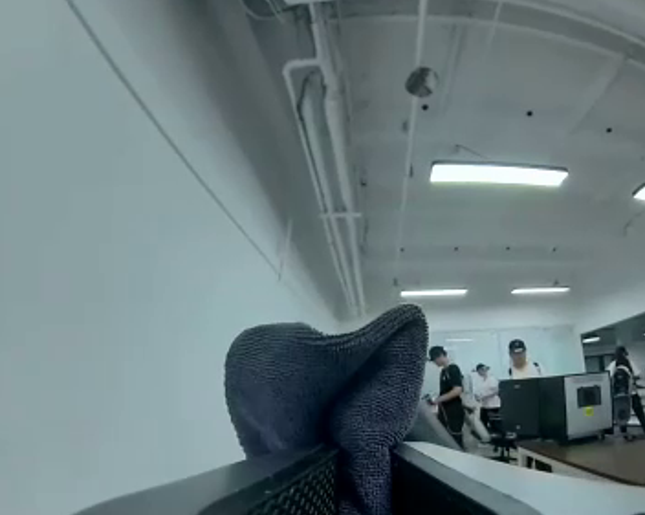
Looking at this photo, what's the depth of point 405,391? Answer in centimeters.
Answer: 9 centimeters
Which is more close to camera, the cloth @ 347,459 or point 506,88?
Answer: The cloth @ 347,459
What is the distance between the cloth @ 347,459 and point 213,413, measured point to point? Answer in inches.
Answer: 54 inches
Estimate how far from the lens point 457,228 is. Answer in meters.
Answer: 4.19 meters
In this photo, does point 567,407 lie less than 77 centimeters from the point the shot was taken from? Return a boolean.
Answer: False
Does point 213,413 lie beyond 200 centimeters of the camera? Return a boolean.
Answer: False
